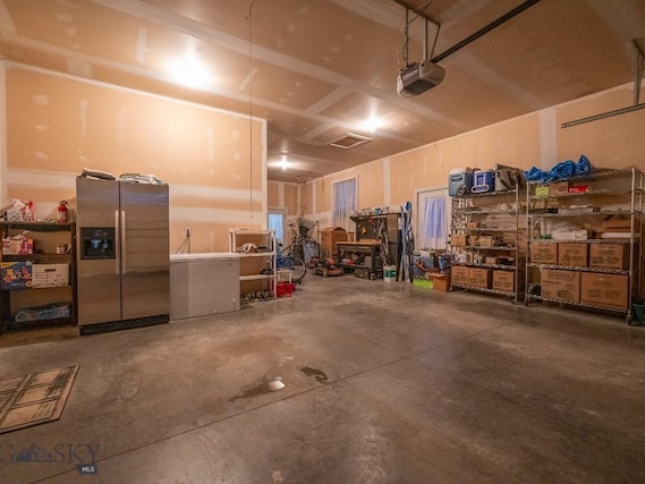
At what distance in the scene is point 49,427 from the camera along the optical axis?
70.1 inches

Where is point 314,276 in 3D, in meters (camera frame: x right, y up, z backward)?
(-0.22, -0.99, -8.53)

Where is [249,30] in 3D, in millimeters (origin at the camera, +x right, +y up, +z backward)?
(-760, 2231, -3087)

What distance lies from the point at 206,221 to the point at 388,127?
3.95m

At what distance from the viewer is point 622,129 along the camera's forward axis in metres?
4.24

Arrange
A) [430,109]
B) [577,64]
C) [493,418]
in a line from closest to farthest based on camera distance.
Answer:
[493,418]
[577,64]
[430,109]

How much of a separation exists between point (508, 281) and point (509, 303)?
371 mm

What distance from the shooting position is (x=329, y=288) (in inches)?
255

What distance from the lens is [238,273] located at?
4488mm

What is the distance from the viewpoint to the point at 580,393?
2.11 m

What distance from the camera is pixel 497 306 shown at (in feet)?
15.7

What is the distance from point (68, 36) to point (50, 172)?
1710 mm

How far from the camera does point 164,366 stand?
8.61 feet

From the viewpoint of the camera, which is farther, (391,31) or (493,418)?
(391,31)

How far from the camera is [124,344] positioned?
3188mm

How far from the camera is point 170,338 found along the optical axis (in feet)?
11.0

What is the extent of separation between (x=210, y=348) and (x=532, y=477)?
2722 millimetres

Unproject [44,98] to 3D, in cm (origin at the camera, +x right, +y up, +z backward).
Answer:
(-360, 187, -385)

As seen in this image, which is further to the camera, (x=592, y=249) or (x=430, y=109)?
(x=430, y=109)

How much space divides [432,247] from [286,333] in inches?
191

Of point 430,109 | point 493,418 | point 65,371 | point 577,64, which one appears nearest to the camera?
point 493,418

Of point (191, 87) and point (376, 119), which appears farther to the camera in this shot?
point (376, 119)

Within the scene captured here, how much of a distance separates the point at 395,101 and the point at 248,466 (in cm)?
500
